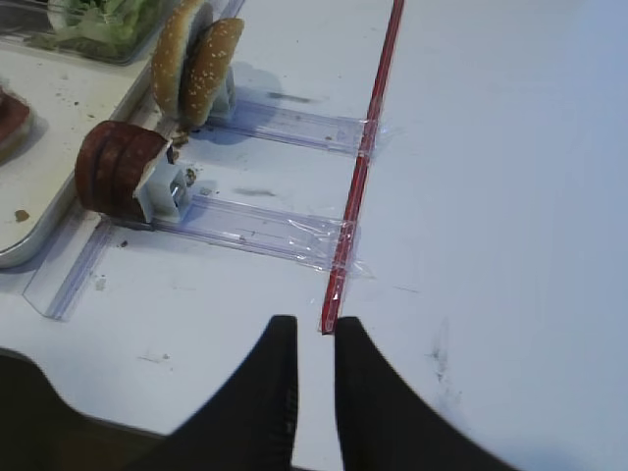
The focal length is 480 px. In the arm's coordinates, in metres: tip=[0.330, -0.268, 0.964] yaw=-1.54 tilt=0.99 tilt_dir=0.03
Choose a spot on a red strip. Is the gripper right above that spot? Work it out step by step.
Red strip: at (368, 146)
Going straight down, the gripper lands at: (313, 462)
Error right in the picture ≈ 0.044 m
Error up in the picture ≈ 0.234 m
Picture right, in the arm's axes = (cos(yaw), sin(yaw)) = (cos(-1.54), sin(-1.54)) = (0.031, -1.000)
Picture up, in the arm's axes = (-sin(yaw), cos(yaw)) = (1.000, 0.031)
Move = error right × picture right + error up × picture up = 0.044 × (0.031, -1.000) + 0.234 × (1.000, 0.031) = (0.235, -0.037) m
New position = tip + move = (0.330, -0.268) + (0.235, -0.037) = (0.565, -0.305) m
Distance to move = √(0.235² + (-0.037)²) = 0.238 m
Lined up (within 0.02 m)? 0.238 ≥ 0.02, so no
